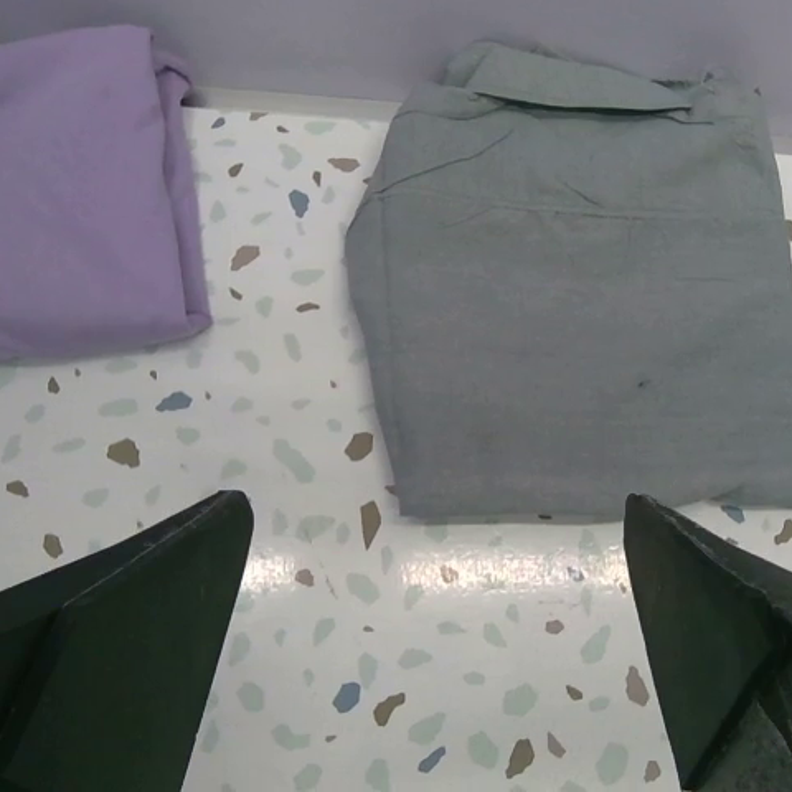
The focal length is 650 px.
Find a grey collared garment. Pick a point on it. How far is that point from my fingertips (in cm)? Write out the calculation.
Where the fingertips would meet: at (435, 507), depth ≈ 14.8 cm
Grey collared garment: at (568, 256), depth ≈ 41.5 cm
Ahead = object depth − fingertip depth = 41.5 − 14.8 = 26.7 cm
Right of the fingertips ≈ 7.1 cm
Down from the fingertips ≈ -11.8 cm
Distance = √(ahead² + right² + down²) = √(26.7² + 7.1² + (-11.8)²) = 30.0 cm
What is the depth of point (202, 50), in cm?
44.1
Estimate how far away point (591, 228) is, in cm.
42.1
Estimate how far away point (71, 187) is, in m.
0.373
